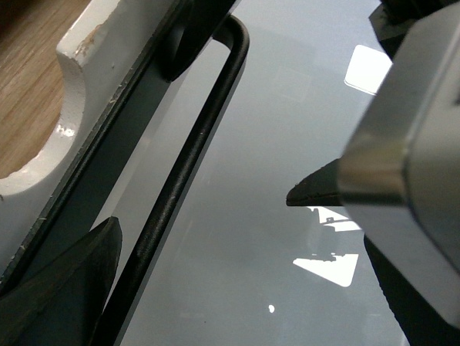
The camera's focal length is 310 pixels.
How far away along the pointing direction is the semicircular notch at <65, 126> from the gripper fingertips? -> 0.008 m
What would it take, sideways and vertically, for the arm to point at the semicircular notch at <65, 126>? -> left by 0.053 m / up by 0.033 m
